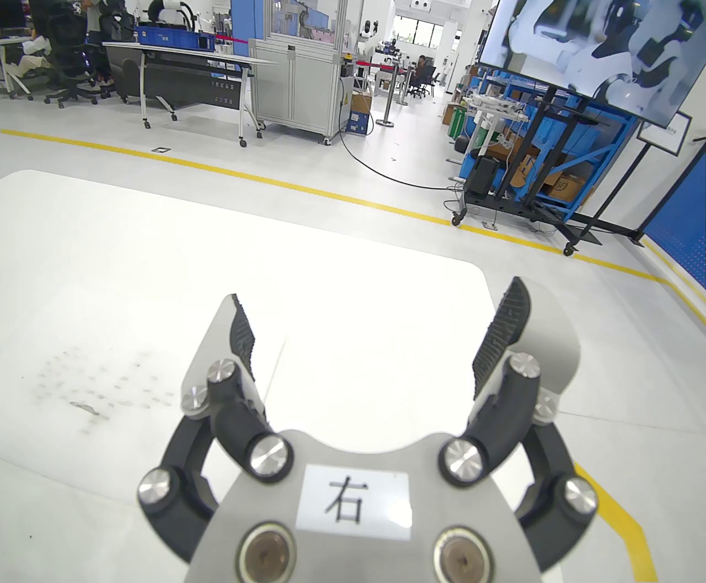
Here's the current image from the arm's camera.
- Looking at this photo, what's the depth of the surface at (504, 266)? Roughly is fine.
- 1.8 m
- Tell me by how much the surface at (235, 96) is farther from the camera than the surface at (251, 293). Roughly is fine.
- 2.1 m
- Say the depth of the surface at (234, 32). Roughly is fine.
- 4.9 m
